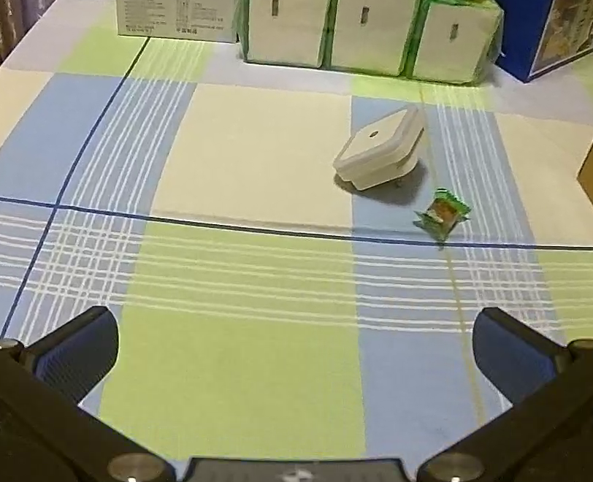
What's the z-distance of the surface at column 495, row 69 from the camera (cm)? about 57cm
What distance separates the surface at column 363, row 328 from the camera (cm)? about 34cm
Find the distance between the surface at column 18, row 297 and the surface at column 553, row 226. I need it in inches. about 16in
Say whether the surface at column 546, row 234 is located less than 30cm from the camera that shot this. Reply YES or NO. NO
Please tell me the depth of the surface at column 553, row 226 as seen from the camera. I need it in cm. about 41cm
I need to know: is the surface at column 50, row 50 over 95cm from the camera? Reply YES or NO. NO
